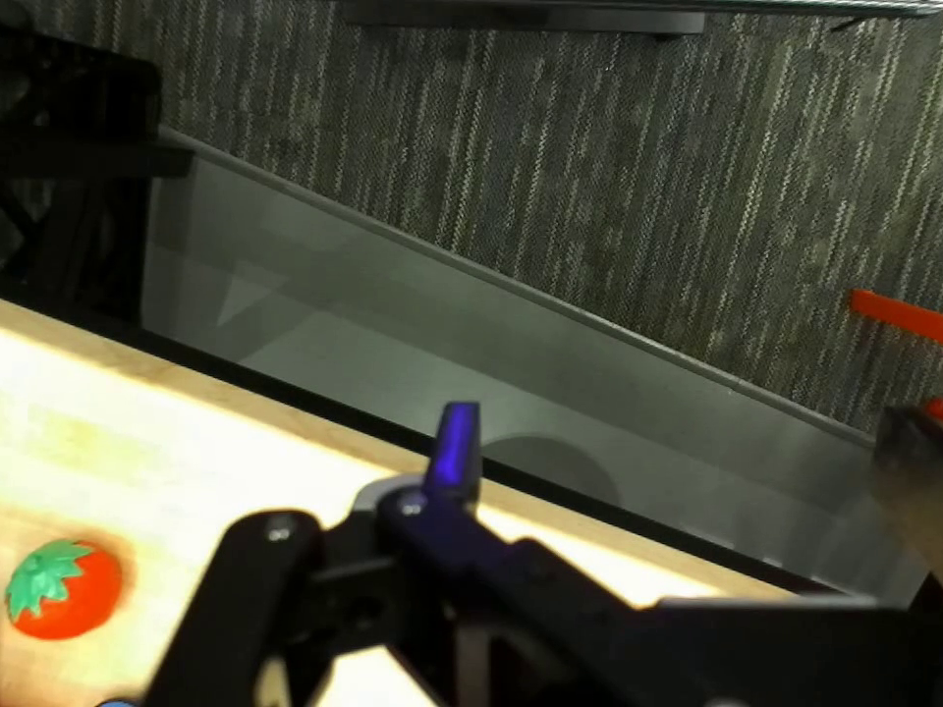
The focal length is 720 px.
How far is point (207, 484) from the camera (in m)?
0.367
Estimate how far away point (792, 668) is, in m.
0.084
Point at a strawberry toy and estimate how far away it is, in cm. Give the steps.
Location: (65, 590)
Opposite edges: (63, 539), (63, 639)
Apparent span = 639 − 539 = 100 px
True span ≈ 4.9 cm
Depth = focal length × true span / apparent span = 720 × 4.9 / 100 = 35.3 cm
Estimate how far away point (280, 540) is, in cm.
10.2
